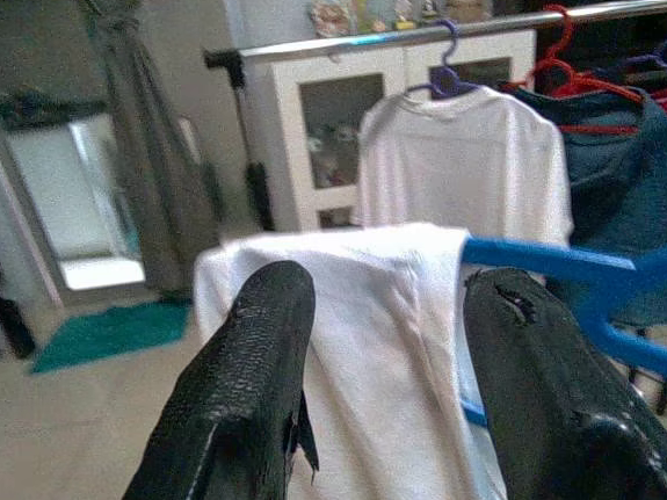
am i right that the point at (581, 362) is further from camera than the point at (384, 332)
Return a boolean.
False

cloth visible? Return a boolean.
True

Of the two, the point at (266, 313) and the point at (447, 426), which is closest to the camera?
The point at (266, 313).

